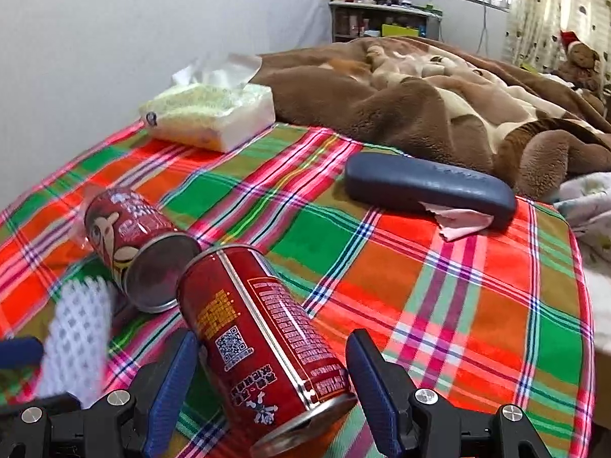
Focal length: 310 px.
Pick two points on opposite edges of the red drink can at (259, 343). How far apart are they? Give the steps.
Real size: about 4.4 cm
Endpoints: (207, 375), (307, 316)
Size in pixels = sqrt((307 - 207)^2 + (375 - 316)^2) = 116 px
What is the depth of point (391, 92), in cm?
38.0
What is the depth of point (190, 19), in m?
1.013
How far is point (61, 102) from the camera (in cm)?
80.6
